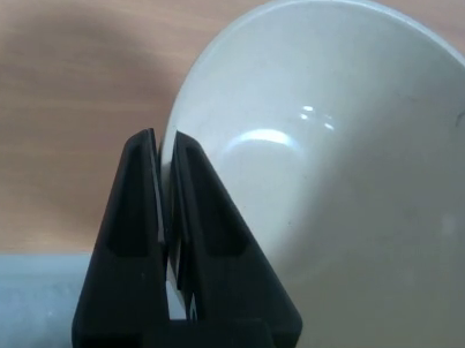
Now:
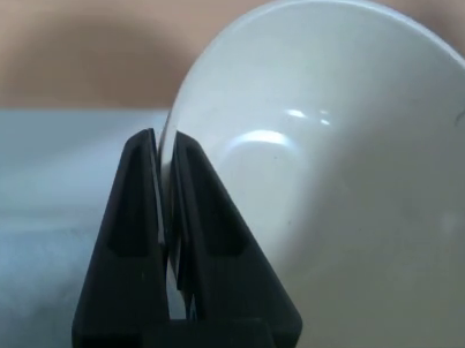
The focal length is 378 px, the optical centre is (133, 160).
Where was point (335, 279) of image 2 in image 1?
out of view
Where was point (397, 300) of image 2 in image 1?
out of view
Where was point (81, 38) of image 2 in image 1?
[36, 208]
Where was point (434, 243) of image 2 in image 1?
out of view
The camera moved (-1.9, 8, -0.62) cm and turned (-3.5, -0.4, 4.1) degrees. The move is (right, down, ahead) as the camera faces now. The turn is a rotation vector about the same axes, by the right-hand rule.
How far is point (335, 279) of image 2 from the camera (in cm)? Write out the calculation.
Match in image 1: out of view, so can't triangulate
Depth by eye: about 15.8 cm
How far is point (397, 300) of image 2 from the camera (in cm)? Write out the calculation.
Match in image 1: out of view, so can't triangulate
Depth by eye: about 14.2 cm
